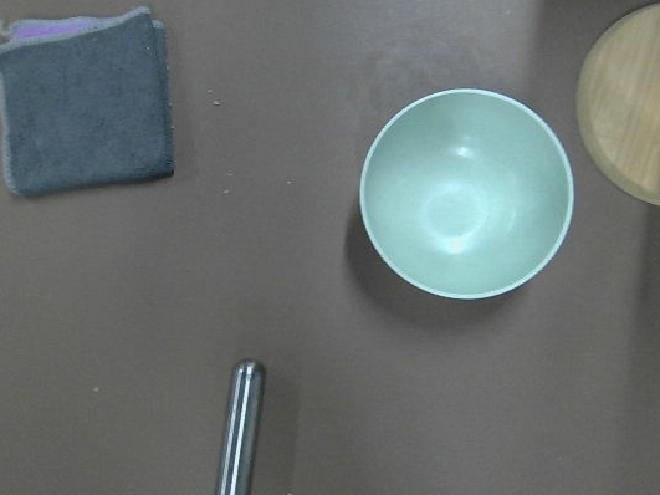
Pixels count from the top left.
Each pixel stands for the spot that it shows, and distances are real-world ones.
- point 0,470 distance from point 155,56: 32.1 cm
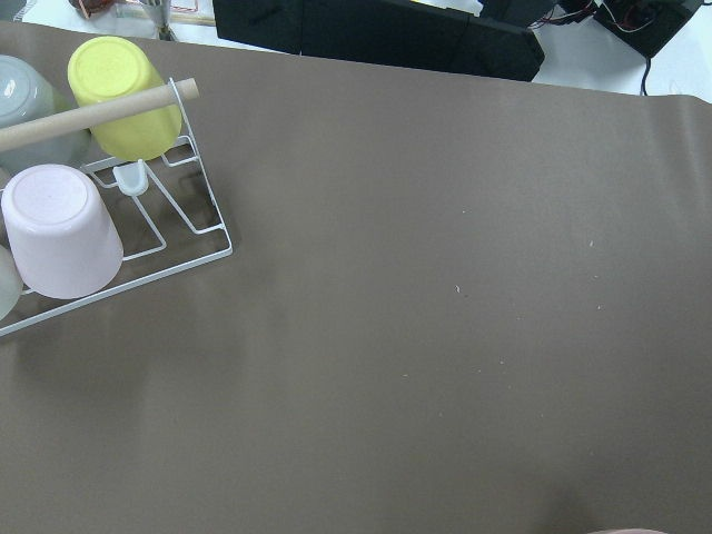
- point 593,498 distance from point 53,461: 48.4 cm
